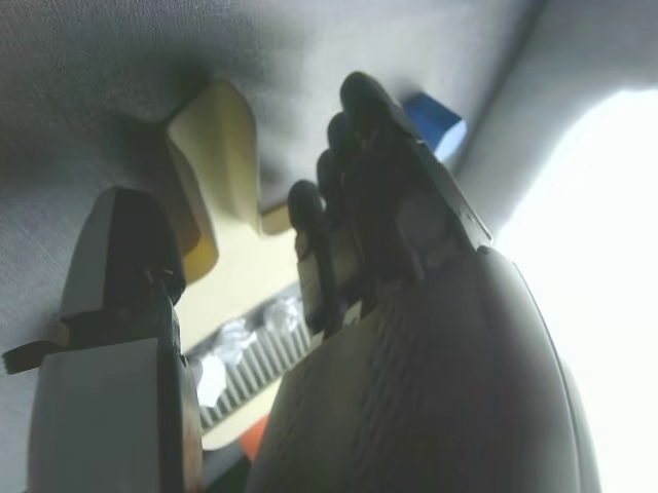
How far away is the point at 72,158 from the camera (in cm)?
11.4

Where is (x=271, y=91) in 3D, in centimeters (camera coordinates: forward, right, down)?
(15.2, -3.6, -7.7)

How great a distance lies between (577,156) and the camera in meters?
0.327

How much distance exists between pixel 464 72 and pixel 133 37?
234 millimetres

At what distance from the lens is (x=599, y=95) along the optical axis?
0.281m

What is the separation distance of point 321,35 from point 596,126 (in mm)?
276

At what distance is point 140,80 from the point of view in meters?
0.113

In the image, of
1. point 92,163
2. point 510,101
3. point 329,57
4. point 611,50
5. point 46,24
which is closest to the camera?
point 46,24

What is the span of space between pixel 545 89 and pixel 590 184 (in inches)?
4.13

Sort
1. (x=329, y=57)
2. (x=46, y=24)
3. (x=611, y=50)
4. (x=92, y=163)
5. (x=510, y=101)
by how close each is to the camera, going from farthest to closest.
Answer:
(x=510, y=101), (x=611, y=50), (x=329, y=57), (x=92, y=163), (x=46, y=24)

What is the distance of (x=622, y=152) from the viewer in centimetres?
29.9

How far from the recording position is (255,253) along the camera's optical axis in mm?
225

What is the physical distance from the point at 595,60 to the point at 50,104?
0.352 meters

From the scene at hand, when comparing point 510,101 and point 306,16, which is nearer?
point 306,16

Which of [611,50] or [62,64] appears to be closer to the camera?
[62,64]

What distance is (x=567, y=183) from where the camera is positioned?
35.1 centimetres

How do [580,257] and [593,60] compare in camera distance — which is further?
[580,257]

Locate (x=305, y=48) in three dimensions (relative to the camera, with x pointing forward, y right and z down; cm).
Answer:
(15.0, -2.0, -9.5)

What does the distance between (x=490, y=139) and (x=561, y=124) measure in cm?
7.0

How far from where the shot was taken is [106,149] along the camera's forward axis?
12.0cm

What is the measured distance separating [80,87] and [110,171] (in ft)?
0.103

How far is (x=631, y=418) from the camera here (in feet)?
1.546

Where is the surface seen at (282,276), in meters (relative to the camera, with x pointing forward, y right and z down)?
(0.273, -0.056, 0.012)
